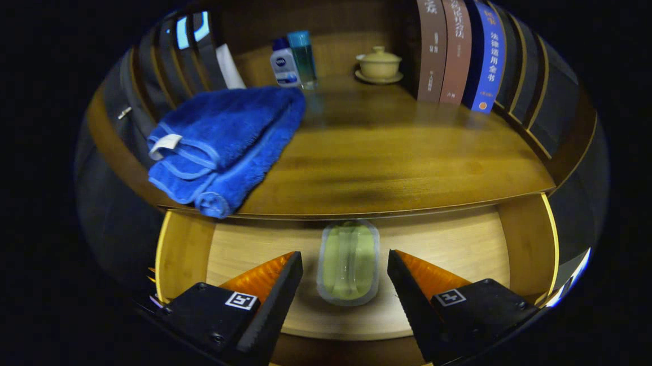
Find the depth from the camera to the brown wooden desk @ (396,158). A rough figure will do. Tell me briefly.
It's about 0.16 m away.
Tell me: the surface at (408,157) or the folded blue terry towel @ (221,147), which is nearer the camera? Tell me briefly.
The folded blue terry towel @ (221,147), it seems.
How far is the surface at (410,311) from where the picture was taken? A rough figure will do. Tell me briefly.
Maybe 0.07 m.
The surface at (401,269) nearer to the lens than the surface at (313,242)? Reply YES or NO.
YES.
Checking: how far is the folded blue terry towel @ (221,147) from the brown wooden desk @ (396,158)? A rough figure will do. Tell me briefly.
approx 0.15 m
